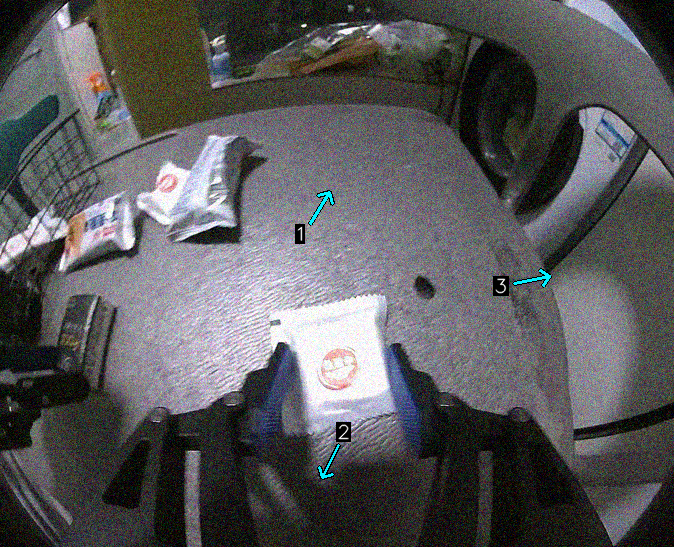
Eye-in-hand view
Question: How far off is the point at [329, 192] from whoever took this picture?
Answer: I'd say 19.5 centimetres.

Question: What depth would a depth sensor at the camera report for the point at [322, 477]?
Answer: Its depth is about 10.2 centimetres.

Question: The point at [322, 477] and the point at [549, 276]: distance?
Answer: About 50.0 centimetres apart.

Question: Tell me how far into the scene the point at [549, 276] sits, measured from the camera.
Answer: The depth is 37.0 centimetres.

